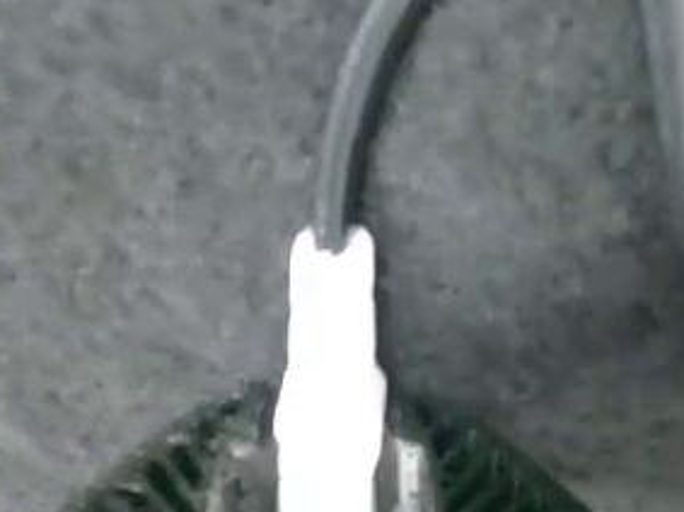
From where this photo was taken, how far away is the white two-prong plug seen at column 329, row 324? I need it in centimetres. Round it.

11

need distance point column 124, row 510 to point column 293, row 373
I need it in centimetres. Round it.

2

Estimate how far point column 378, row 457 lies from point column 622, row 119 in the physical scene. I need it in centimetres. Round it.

5

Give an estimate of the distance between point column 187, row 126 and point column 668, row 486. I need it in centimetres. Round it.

6

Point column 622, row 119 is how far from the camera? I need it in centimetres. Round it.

9

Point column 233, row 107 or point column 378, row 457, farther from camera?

point column 378, row 457

